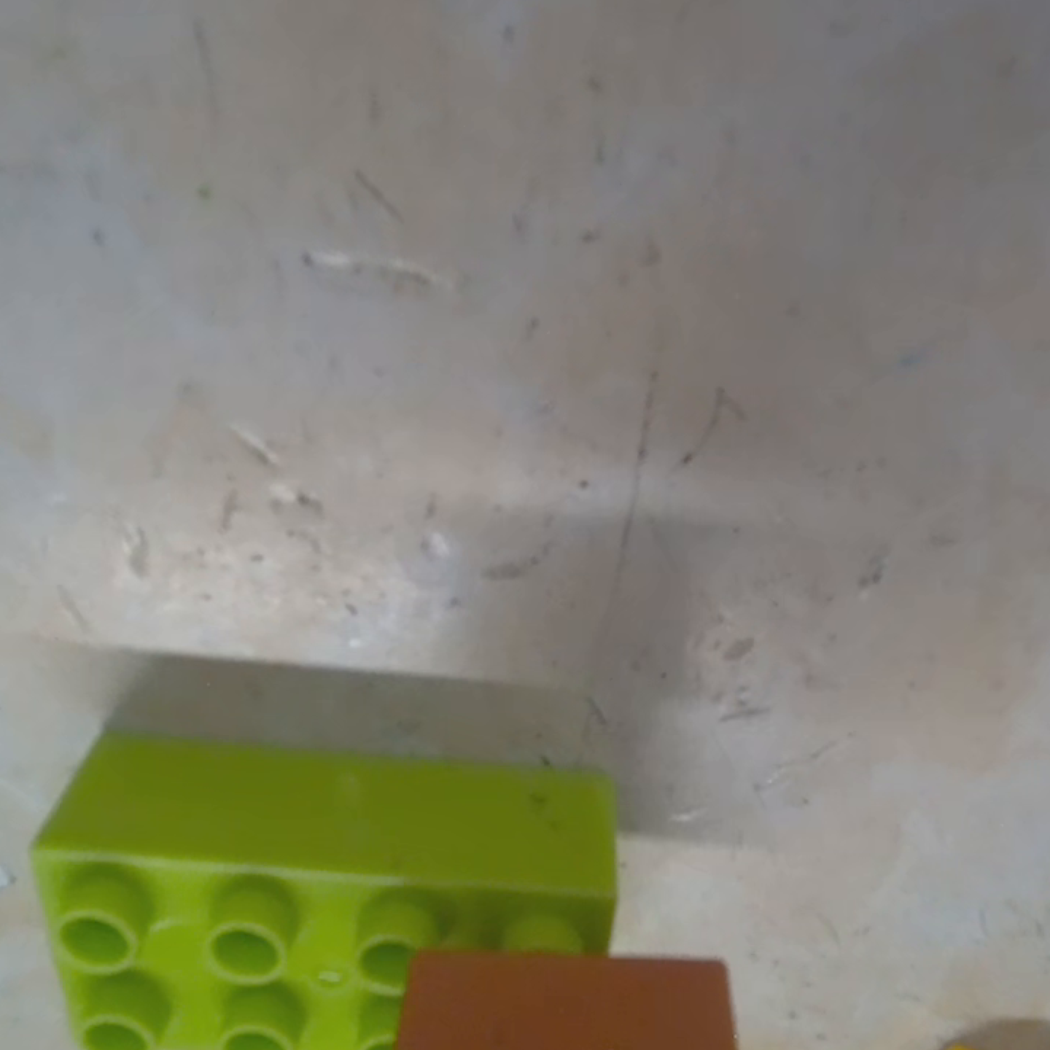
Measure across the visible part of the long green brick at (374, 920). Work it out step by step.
True size ~ 6.2 cm
Edge pixels: (39, 893), (607, 939)
Size in pixels = sqrt((607 - 39)**2 + (939 - 893)**2) = 570 px
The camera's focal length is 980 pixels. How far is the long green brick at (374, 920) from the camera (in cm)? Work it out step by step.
Depth = focal length * true size / size in pixels = 980 * 6.2 / 570 = 10.7 cm
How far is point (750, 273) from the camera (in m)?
0.09
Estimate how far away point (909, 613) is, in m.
0.11
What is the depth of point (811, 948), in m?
0.14
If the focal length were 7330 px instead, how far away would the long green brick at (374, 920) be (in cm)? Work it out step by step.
Depth = focal length * true size / size in pixels = 7330 * 6.2 / 570 = 79.7 cm
